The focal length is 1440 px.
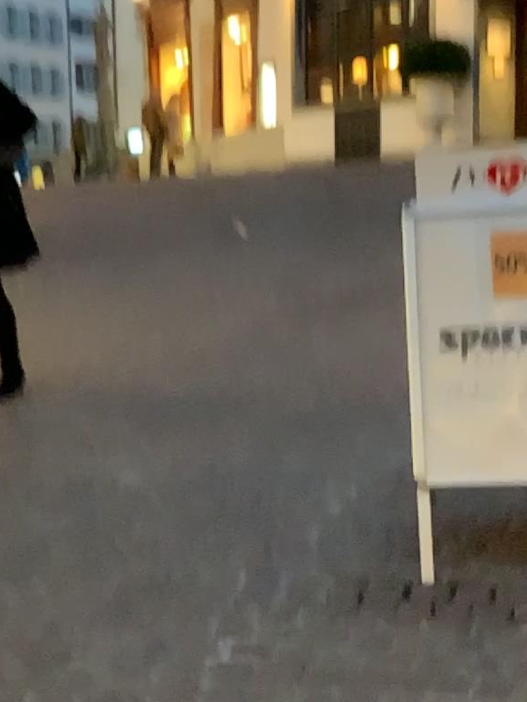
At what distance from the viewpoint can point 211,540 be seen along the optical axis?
4081 mm

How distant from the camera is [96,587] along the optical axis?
375 cm

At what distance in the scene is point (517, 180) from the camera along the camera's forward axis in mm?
3769

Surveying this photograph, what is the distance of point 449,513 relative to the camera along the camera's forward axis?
3927mm
